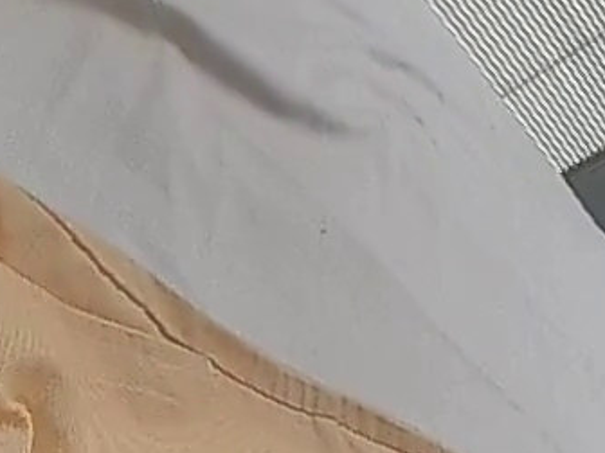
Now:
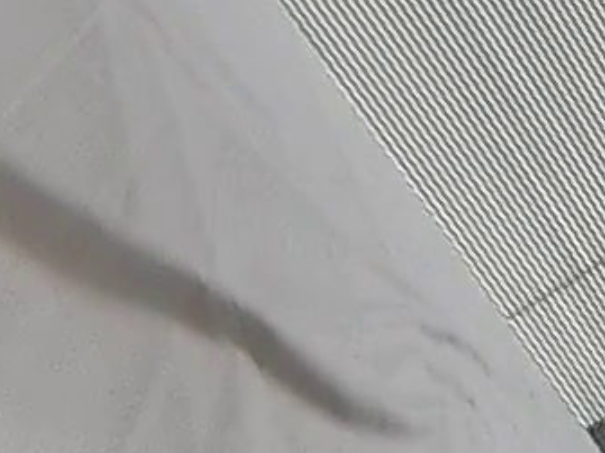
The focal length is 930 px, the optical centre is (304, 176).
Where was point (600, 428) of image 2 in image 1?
[578, 167]
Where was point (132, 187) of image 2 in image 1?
out of view
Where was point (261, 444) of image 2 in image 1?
[187, 118]
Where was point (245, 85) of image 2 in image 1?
out of view
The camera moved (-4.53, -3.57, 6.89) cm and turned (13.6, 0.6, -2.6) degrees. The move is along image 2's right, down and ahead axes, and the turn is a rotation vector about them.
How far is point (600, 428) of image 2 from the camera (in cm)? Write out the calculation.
Same point in image 1: (578, 167)
Lens distortion: too large to triangulate
Depth ≈ 142.6 cm
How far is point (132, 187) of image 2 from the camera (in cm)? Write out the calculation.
Same point in image 1: out of view, so can't triangulate
Depth ≈ 40.5 cm
